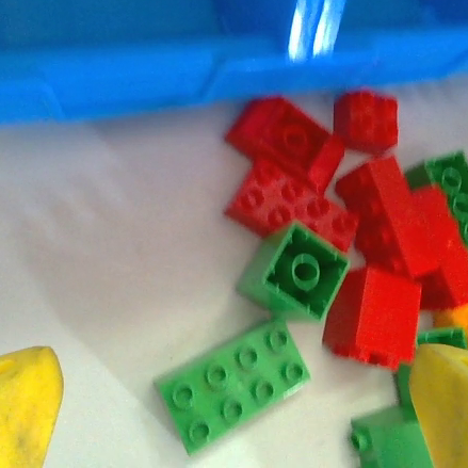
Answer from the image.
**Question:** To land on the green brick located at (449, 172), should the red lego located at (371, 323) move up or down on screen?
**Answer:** up

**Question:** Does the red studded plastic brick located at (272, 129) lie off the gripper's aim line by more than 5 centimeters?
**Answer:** no

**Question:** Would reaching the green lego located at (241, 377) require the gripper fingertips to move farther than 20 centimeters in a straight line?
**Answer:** no

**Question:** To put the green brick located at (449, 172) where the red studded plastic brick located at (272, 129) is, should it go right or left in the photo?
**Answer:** left

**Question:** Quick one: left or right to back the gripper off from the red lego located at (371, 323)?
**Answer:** left

